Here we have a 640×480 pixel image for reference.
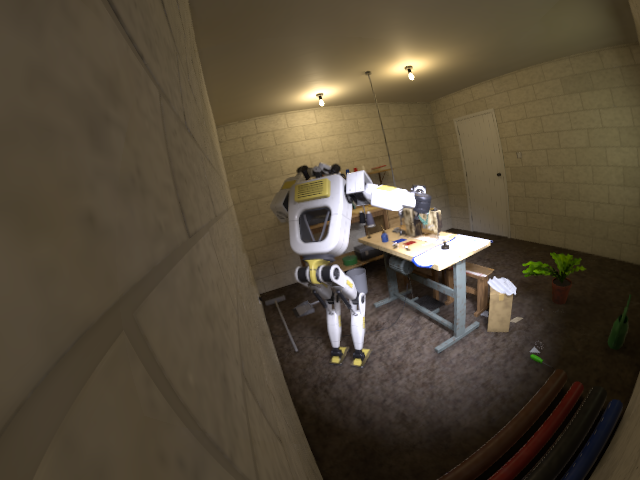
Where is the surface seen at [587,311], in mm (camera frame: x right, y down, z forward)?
(2314, 618, 1325)

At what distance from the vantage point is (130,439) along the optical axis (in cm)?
6.4

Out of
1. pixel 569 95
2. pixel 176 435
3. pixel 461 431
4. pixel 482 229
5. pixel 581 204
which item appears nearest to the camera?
pixel 176 435

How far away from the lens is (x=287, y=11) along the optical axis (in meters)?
1.143

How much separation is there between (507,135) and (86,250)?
4299 mm

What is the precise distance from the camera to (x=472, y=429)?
98.1 centimetres

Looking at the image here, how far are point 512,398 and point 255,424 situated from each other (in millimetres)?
1609

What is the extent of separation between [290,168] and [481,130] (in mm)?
3089

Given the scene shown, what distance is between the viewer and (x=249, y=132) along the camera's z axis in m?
3.331

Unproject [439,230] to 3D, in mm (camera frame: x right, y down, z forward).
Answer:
(928, -74, 1873)

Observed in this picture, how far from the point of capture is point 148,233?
0.174 m

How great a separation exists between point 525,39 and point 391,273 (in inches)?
113.80

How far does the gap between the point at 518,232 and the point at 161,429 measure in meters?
4.452

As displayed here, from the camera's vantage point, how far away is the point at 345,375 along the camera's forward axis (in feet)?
5.740

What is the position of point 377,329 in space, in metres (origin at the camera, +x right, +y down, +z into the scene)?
(0.525, 0.818, 2.240)

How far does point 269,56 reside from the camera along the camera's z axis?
1698mm

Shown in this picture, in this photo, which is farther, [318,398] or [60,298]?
[318,398]

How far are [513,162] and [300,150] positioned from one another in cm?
319.6

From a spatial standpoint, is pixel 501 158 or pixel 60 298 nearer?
pixel 60 298

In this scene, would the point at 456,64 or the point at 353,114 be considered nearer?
the point at 456,64

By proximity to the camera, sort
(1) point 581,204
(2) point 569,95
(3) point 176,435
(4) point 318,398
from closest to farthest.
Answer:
(3) point 176,435
(4) point 318,398
(2) point 569,95
(1) point 581,204

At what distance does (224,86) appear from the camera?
6.645ft

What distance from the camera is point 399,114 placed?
157.42 inches
